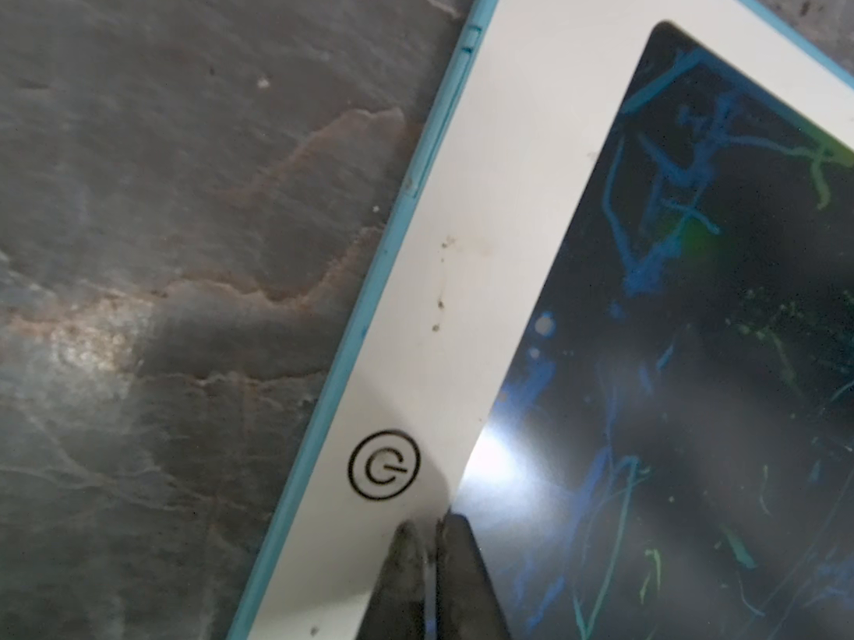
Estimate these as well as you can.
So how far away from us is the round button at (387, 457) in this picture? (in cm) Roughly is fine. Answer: 9
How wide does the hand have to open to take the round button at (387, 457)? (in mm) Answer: 13
